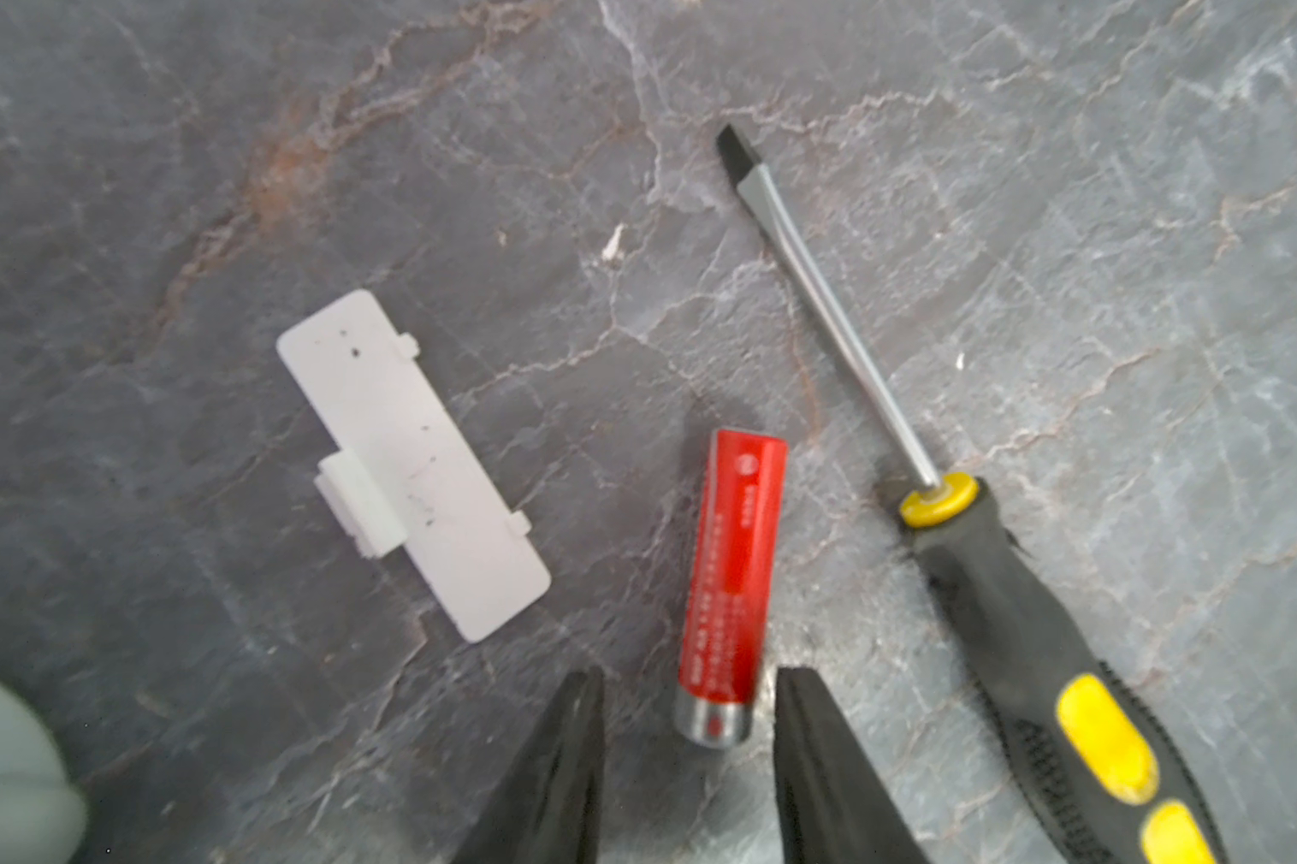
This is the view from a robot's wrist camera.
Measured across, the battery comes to 0.5 inches.
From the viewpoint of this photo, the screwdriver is 3.8 inches away.
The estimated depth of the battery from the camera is 3.8 inches.
